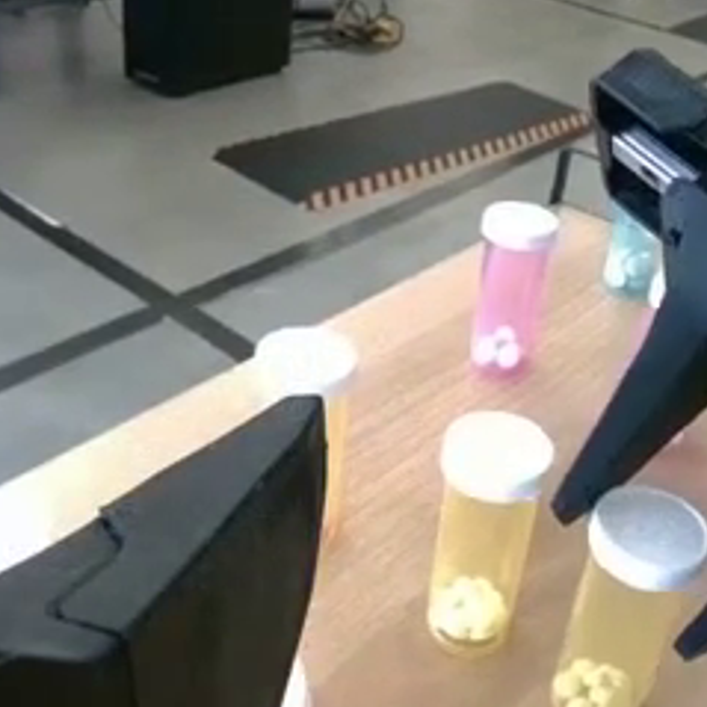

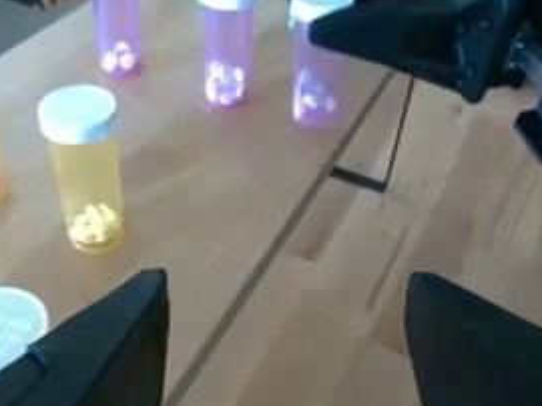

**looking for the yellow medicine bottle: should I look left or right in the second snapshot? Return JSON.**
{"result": "left"}

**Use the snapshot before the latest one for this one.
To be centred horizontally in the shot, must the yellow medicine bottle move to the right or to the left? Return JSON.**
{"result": "left"}

